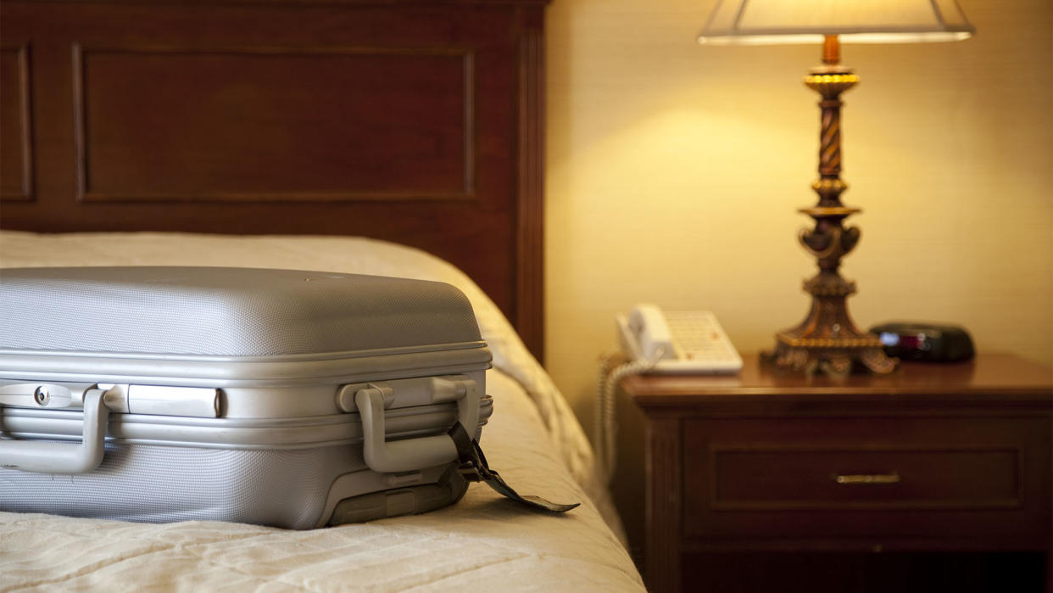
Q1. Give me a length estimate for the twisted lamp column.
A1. approximately 0.50 m

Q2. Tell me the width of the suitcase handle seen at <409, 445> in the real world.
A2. approximately 0.11 m

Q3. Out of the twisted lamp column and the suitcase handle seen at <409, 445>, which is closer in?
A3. the suitcase handle

